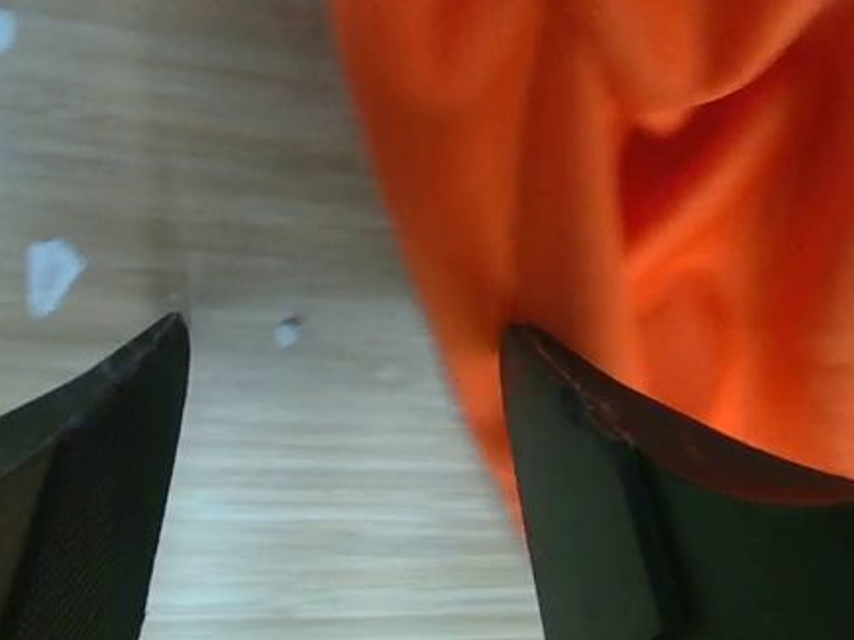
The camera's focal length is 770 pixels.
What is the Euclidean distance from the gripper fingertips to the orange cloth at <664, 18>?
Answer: 0.079 m.
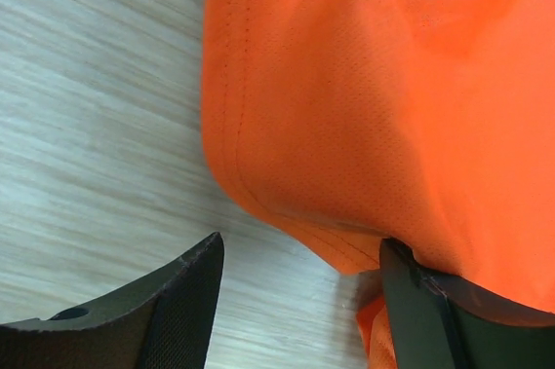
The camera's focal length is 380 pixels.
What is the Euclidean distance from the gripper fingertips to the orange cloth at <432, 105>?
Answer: 0.075 m.
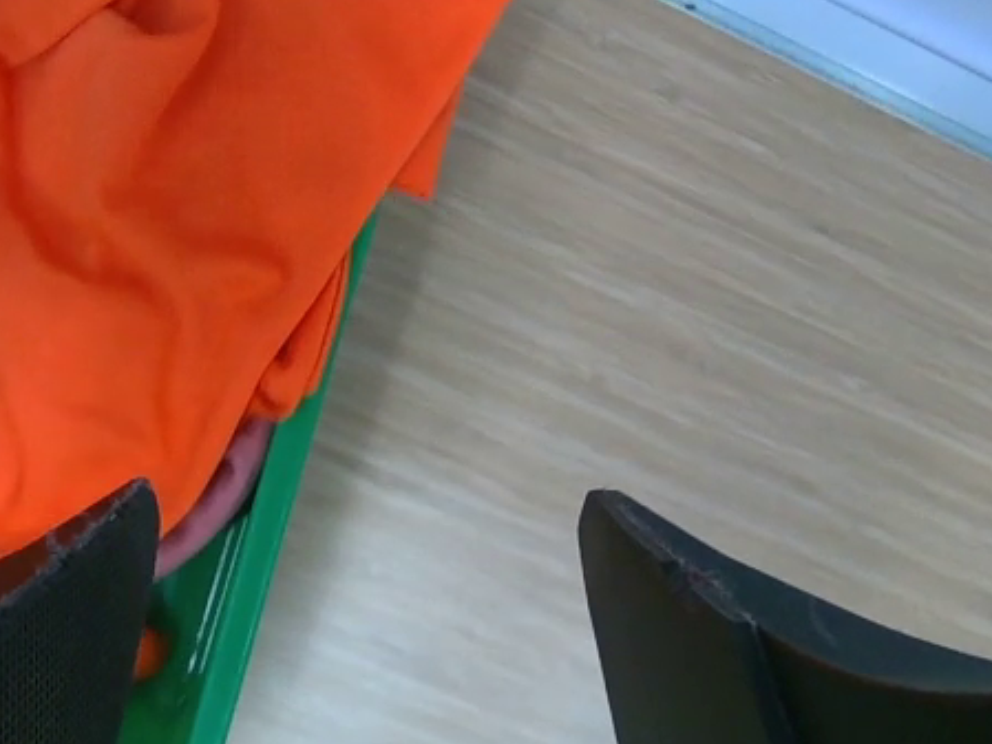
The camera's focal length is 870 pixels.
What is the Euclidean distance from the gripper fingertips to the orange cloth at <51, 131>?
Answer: 0.178 m.
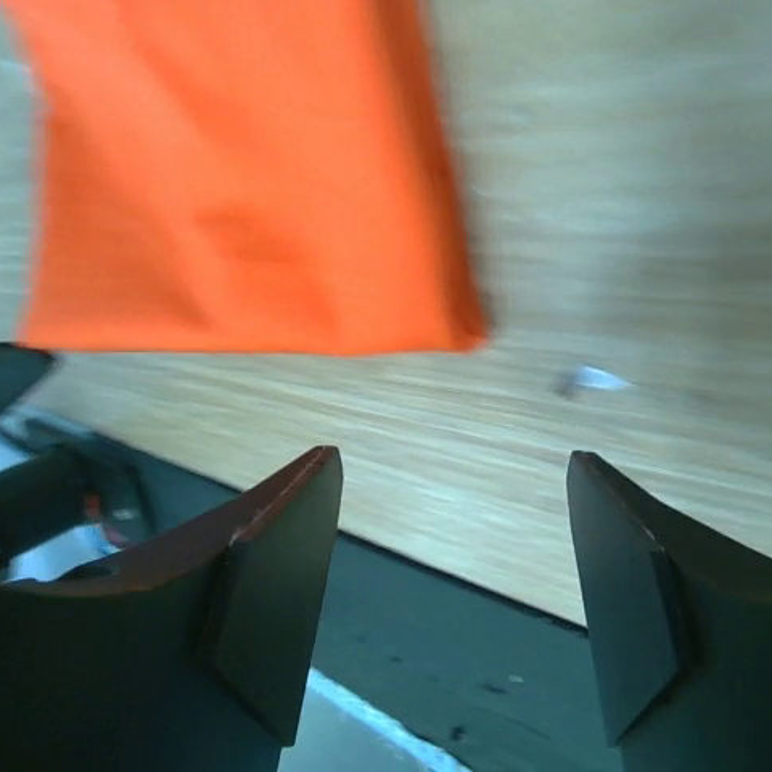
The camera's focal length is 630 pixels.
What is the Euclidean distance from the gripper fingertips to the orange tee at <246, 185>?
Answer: 0.137 m.
